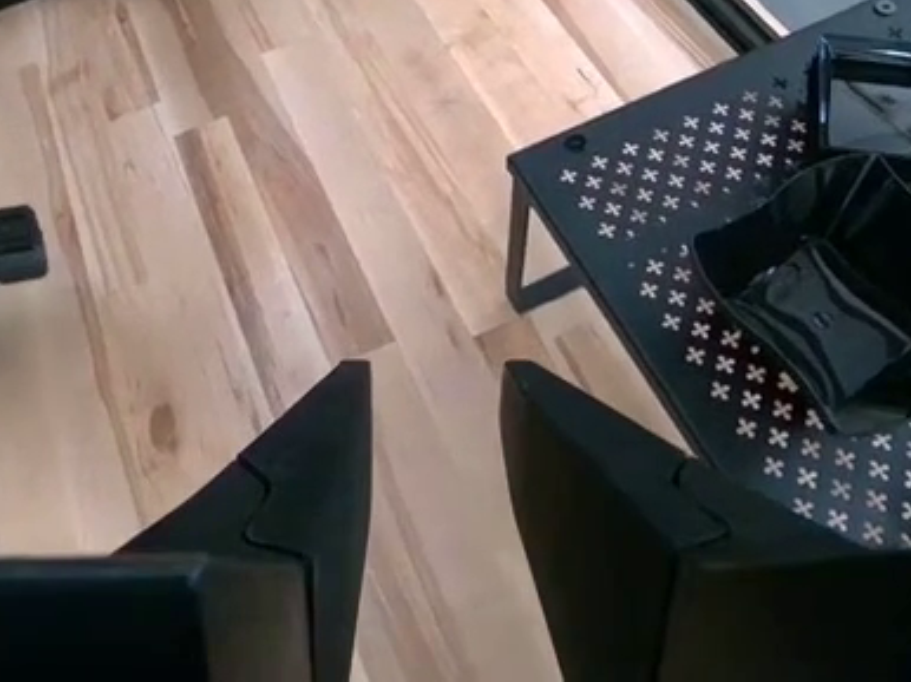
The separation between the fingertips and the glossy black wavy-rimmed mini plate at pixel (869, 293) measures 25.9 cm.
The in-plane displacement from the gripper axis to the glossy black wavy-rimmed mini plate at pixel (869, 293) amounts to 18.0 cm to the right and 6.1 cm down.
